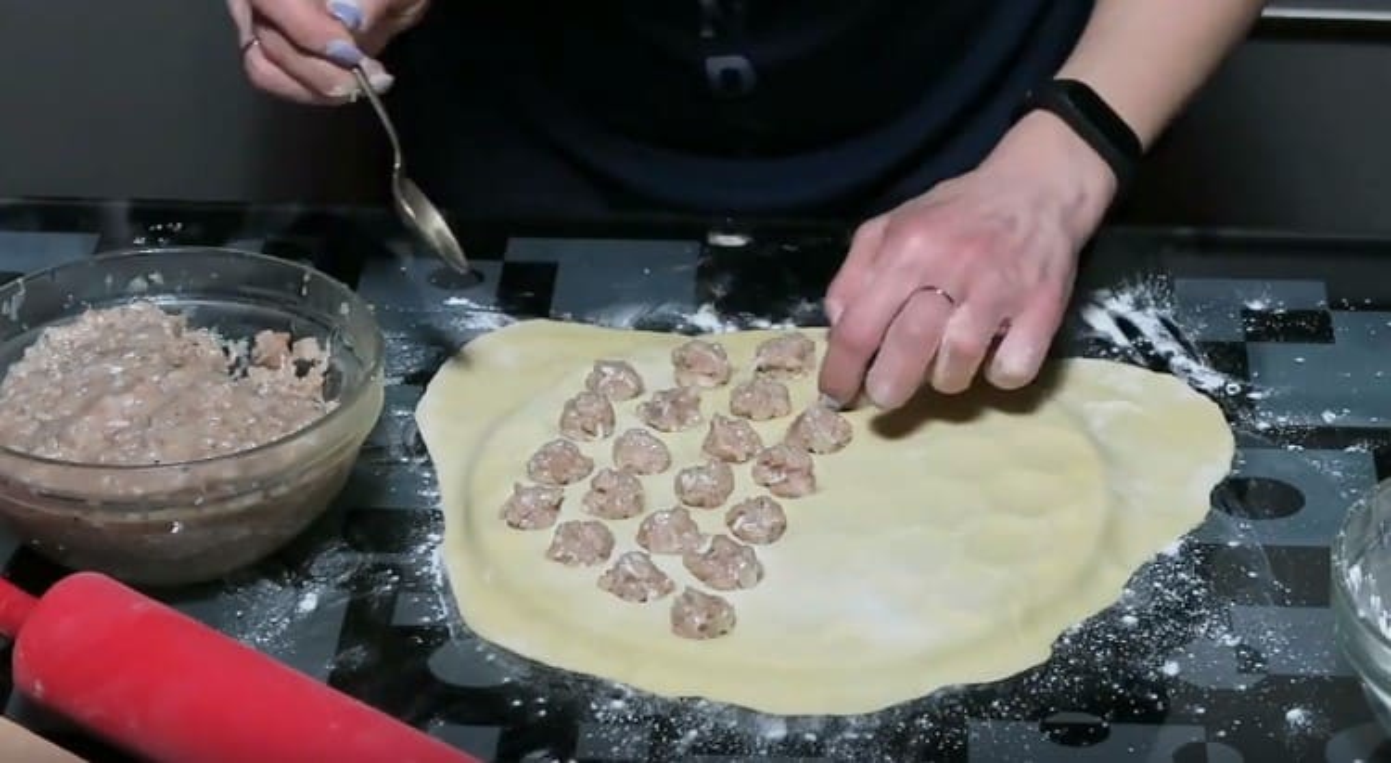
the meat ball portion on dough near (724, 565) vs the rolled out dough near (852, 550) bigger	the rolled out dough
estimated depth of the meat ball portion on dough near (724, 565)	1.52 meters
